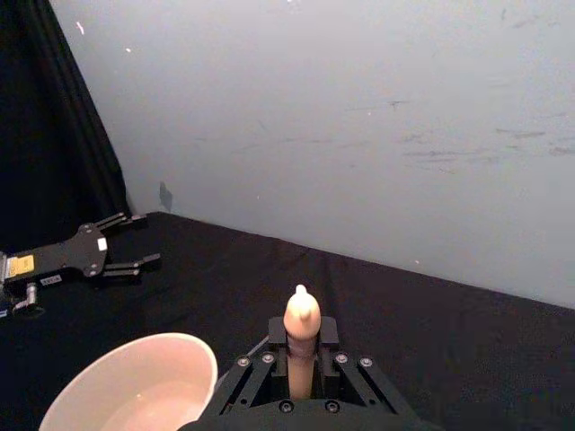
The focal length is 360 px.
How far is the cup at (135, 382) from where the picture was taken in mm? Answer: Around 319 mm
What's the camera's distance to the spoon at (300, 337) in mm? Answer: Around 144 mm
What distance is there between the cup at (135, 382) and the spoon at (300, 337) in mm? Answer: Around 247 mm
How far away does pixel (526, 324) sit from the point where this was shot in mm? Answer: Around 348 mm
Estimate depth: pixel (133, 214). In mm, please. Answer: Around 1041 mm
